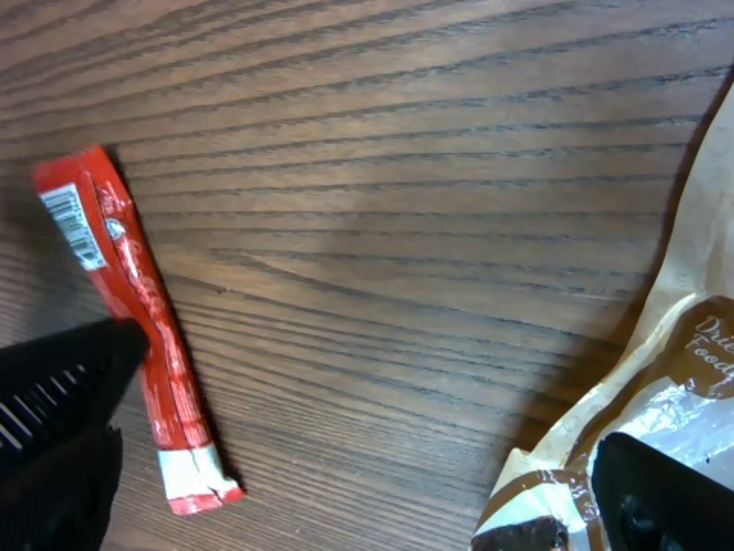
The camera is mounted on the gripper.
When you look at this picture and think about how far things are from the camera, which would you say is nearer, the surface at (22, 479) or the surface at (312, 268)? the surface at (22, 479)
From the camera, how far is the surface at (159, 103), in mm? 170 millimetres
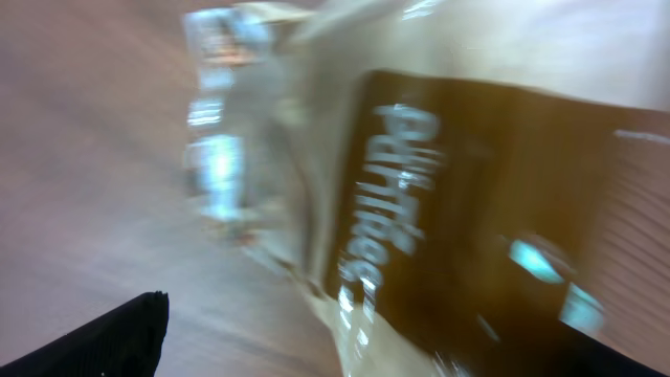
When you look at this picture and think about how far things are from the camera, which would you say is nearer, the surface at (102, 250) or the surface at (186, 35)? the surface at (186, 35)
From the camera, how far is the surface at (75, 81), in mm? 231 millimetres
